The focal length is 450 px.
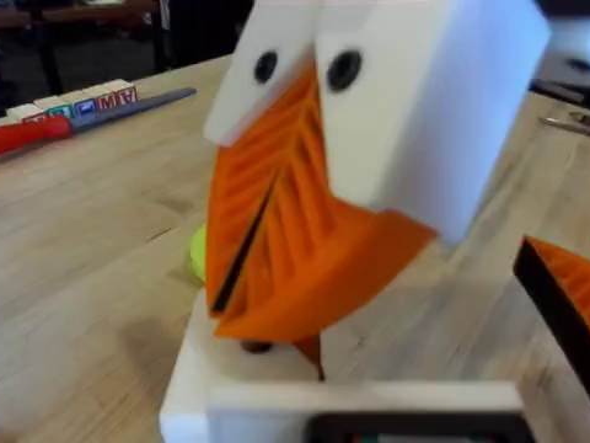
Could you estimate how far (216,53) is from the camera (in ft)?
8.89

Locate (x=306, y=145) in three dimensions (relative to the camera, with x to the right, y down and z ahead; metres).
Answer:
(0.003, -0.021, 0.125)

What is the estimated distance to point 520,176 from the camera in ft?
1.87

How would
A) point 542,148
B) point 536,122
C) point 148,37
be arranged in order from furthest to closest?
point 148,37
point 536,122
point 542,148

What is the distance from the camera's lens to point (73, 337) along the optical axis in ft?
1.08

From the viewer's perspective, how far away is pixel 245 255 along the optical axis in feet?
0.48

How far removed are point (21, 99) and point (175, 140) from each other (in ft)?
8.24

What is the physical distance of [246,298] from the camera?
134 millimetres

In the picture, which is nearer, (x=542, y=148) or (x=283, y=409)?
(x=283, y=409)

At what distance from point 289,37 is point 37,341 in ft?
0.97

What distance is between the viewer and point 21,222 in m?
0.43

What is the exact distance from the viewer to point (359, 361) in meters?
0.33

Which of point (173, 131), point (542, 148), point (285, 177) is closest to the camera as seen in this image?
point (285, 177)

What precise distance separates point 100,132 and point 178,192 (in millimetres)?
170

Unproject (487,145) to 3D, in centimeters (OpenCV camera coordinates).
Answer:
(4.5, -1.8, 10.3)

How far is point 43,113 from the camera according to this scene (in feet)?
1.78

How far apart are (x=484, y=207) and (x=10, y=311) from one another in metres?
0.47

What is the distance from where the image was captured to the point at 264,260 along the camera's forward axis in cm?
13.0

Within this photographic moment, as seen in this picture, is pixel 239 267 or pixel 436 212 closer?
pixel 436 212

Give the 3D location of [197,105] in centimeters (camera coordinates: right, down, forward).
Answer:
(-14.1, -16.8, 65.8)

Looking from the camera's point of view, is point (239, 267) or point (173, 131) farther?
point (173, 131)

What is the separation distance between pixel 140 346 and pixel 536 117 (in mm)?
707

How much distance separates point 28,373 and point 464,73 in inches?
12.92
